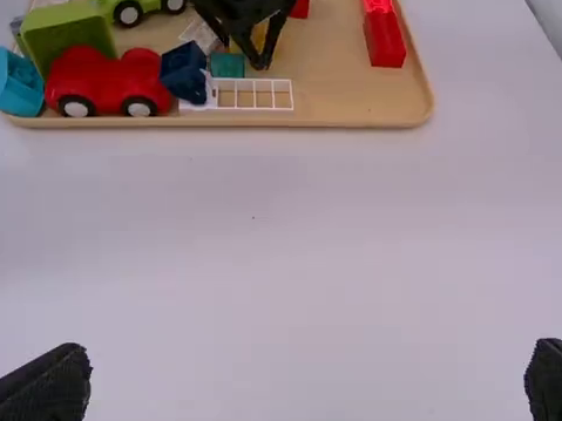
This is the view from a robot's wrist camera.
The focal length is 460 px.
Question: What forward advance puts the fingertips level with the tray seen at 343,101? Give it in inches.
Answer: About 13.9 in.

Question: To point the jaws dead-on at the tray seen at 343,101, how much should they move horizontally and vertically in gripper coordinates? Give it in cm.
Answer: The sideways and vertical offset from the gripper's axis to the tray seen at 343,101 is 2.9 cm right and 3.2 cm down.

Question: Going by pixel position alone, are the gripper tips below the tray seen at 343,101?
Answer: Yes.

